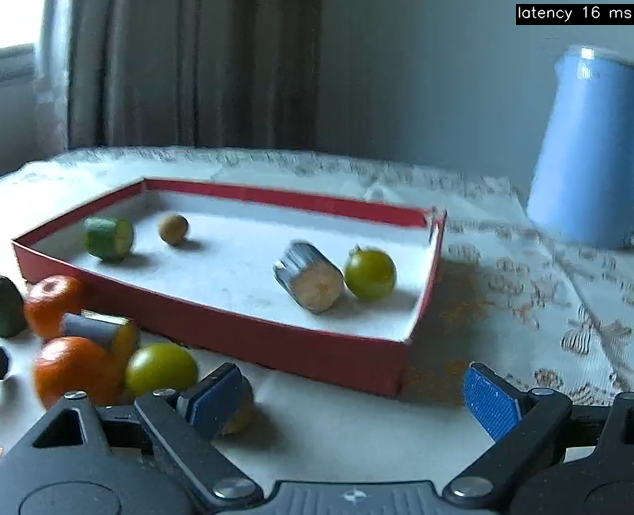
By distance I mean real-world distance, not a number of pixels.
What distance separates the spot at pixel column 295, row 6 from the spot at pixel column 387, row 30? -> 33.6cm
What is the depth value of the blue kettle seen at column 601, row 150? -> 36.1cm
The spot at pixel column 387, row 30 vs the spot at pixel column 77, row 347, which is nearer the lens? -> the spot at pixel column 77, row 347
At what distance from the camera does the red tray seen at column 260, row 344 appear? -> 20.1cm
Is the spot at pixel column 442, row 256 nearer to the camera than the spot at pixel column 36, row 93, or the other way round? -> the spot at pixel column 442, row 256
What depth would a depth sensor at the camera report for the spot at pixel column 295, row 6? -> 120.5cm
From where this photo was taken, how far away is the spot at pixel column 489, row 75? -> 101.9cm
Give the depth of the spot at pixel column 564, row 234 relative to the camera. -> 41.0cm
